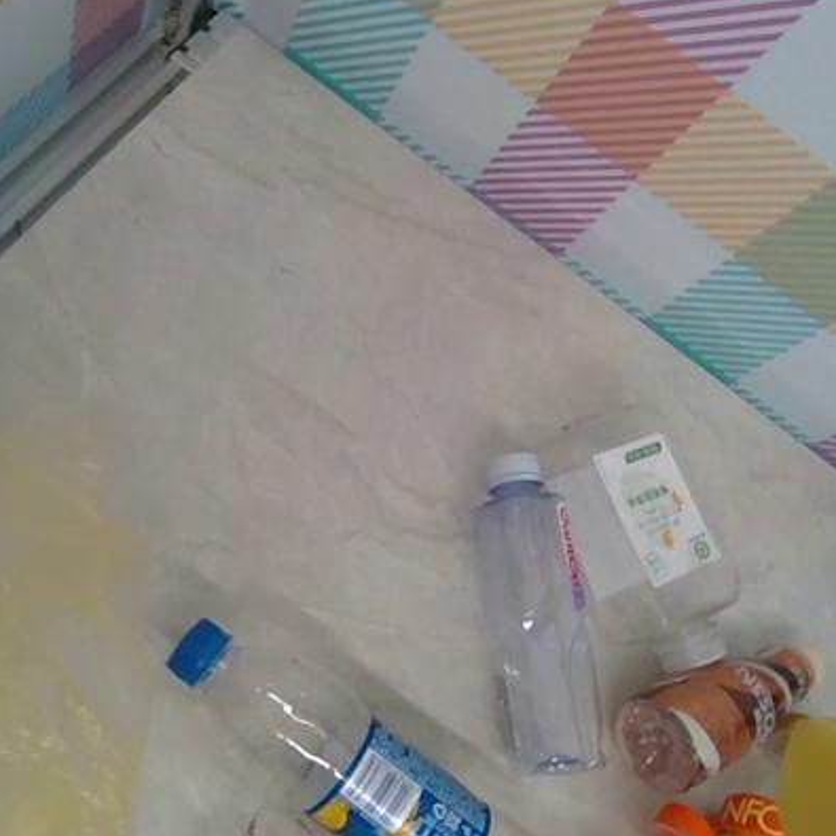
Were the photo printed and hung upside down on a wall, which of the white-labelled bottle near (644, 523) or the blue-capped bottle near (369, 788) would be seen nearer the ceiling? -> The blue-capped bottle
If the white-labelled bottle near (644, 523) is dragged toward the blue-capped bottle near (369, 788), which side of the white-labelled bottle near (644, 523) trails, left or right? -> Right
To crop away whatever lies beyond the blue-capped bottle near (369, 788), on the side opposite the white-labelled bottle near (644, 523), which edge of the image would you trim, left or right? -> Left
